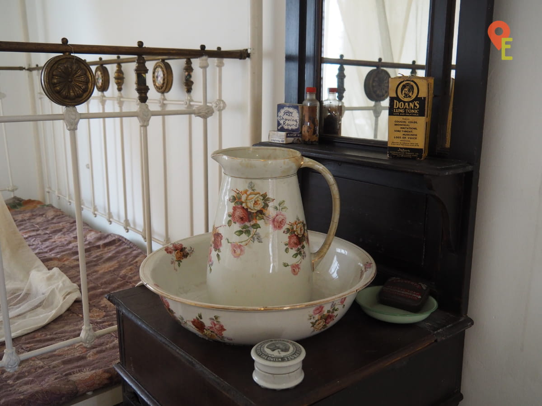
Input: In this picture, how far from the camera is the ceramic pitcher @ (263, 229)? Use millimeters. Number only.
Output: 1234
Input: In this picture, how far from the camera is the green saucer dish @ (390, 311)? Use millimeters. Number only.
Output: 1310
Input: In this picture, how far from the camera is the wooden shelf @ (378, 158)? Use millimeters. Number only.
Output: 1373
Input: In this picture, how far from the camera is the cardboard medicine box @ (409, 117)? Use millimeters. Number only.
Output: 1352
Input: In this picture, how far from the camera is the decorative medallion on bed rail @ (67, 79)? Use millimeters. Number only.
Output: 1520
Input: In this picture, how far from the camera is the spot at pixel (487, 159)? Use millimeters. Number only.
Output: 1337
